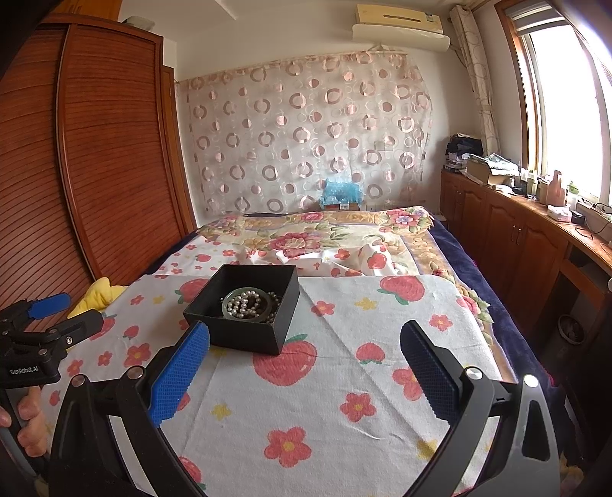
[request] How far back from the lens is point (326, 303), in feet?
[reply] 1.2
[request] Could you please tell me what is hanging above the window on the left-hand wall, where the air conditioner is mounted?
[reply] The air conditioner is actually on the back wall.
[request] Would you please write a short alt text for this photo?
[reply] A gripper reaches over a strawberry-and-flower-print cloth toward an open black box holding beads in a bedroom.
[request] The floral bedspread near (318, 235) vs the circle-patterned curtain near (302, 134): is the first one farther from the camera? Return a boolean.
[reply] False
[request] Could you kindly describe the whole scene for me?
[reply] This is a bedroom seen from behind a two-jawed gripper with blue pads, with a bed covered in fruit and flower prints and an open dark box of pale beads resting on it. Reddish-brown slatted doors stand on the left, and wooden cabinets topped with assorted items run beneath a bright window on the right. A pale curtain with a ring pattern hangs across the back wall.
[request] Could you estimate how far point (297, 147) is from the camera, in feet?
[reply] 6.3
